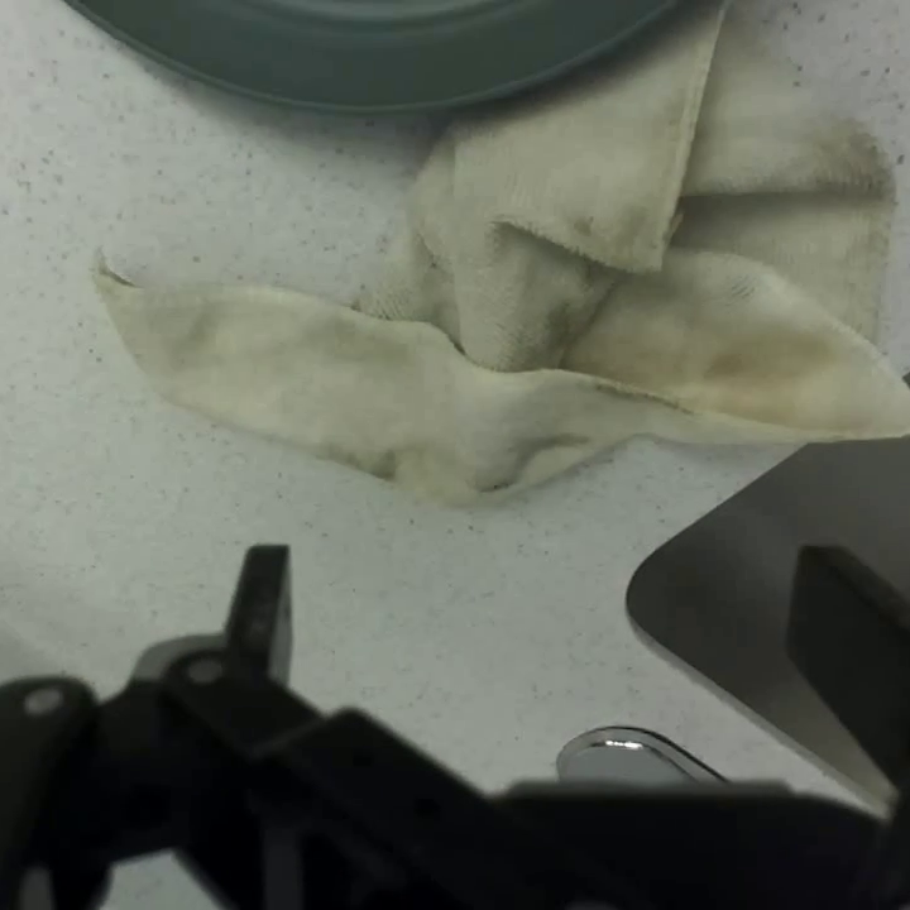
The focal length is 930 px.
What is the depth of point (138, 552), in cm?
41.0
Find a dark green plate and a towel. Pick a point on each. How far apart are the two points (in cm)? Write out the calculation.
Dark green plate: pixel (333, 54), depth ≈ 26.0 cm
Towel: pixel (624, 292), depth ≈ 29.0 cm
Difference in the image plane ≈ 10.9 cm
Depth difference = 29.0 - 26.0 = 3.0 cm
Distance = √(difference in the image plane² + depth difference²) = √(10.9² + 3.0²) = 11.3 cm
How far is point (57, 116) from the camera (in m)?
0.30
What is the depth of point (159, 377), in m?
0.34
